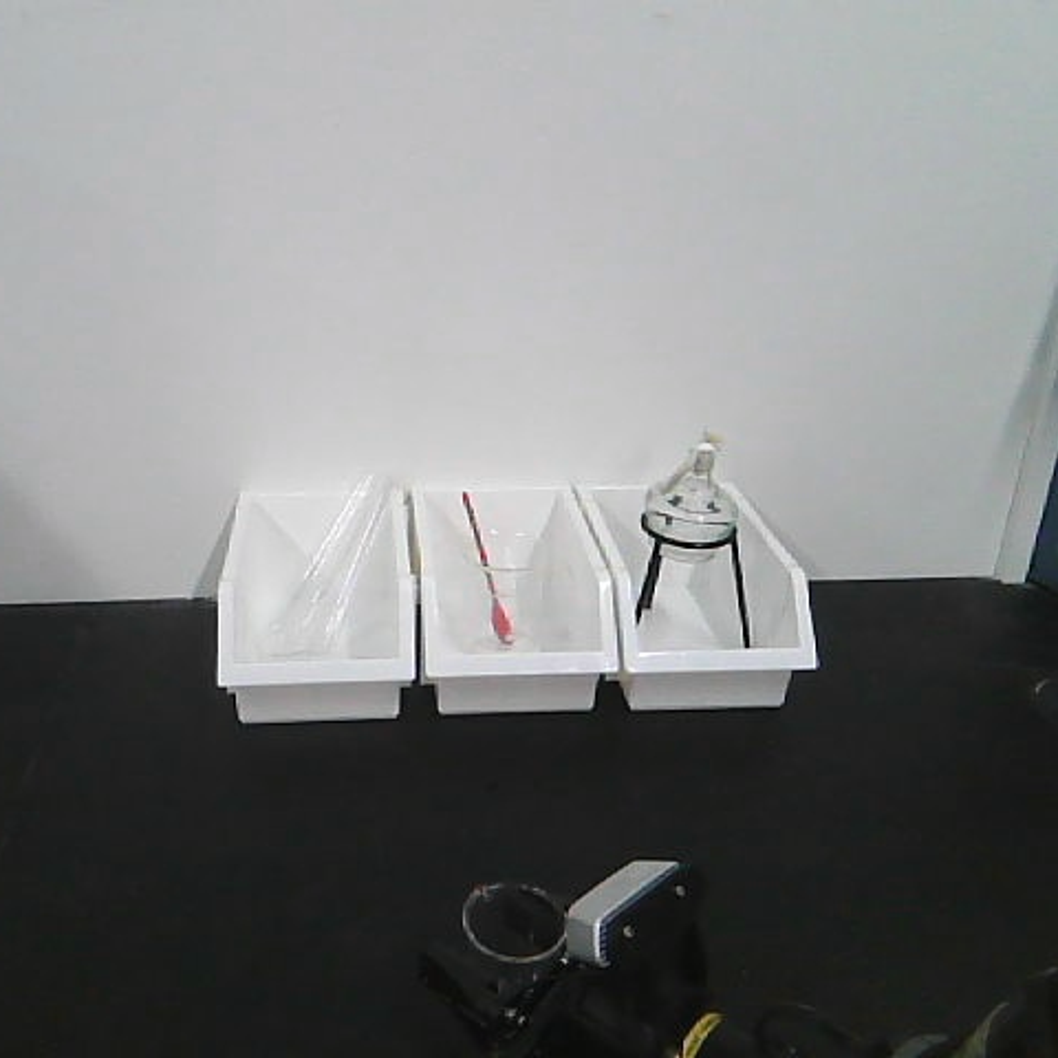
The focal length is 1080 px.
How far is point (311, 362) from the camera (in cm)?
98.0
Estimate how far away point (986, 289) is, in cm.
99.1
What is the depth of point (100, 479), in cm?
101.0
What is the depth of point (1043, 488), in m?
1.053
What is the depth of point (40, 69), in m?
0.870
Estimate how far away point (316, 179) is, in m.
0.917
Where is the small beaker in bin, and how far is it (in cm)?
(514, 591), 99.8 cm
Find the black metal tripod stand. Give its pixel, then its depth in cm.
(653, 563), 105.0 cm
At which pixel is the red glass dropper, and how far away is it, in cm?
(501, 620), 98.8 cm
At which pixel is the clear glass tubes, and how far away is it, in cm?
(309, 616), 101.1 cm
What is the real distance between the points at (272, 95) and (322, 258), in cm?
13.7
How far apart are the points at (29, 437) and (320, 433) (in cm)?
26.6
